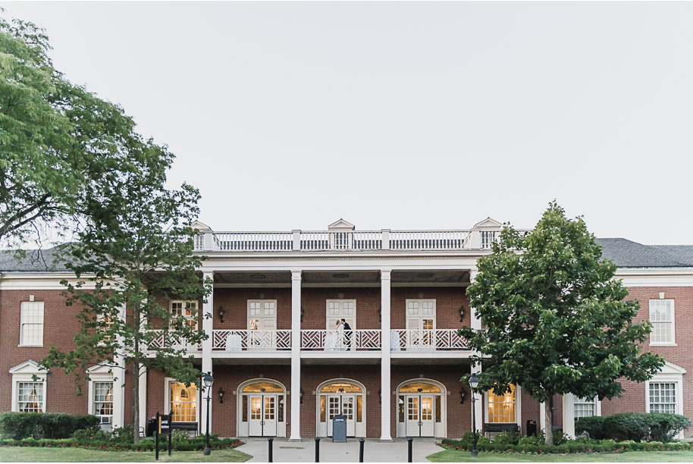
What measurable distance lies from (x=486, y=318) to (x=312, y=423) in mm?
9585

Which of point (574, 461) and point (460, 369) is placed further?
point (460, 369)

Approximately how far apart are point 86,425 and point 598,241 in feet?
75.2

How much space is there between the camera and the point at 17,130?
658 inches

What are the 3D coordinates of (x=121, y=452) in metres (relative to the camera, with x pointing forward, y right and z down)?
(21.52, -6.87, 6.74)

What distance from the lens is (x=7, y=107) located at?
56.2 ft

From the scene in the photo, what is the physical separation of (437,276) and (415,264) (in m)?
2.15

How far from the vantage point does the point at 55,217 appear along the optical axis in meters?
21.9

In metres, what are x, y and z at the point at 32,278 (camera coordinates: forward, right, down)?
(28.78, -12.82, 1.91)

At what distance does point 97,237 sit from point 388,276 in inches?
411

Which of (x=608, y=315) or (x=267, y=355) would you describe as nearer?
(x=608, y=315)

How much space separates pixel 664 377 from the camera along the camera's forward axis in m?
27.4

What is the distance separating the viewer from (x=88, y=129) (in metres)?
20.1

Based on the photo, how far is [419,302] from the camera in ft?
95.8

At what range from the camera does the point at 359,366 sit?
94.6ft

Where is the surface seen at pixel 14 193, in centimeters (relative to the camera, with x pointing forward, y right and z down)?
(2003, -947, -109)

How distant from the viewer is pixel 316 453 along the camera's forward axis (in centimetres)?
1980

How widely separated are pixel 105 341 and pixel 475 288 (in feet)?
39.2

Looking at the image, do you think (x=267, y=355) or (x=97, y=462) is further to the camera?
(x=267, y=355)

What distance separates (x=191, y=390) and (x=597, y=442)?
1547 centimetres

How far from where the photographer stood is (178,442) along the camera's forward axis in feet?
74.5
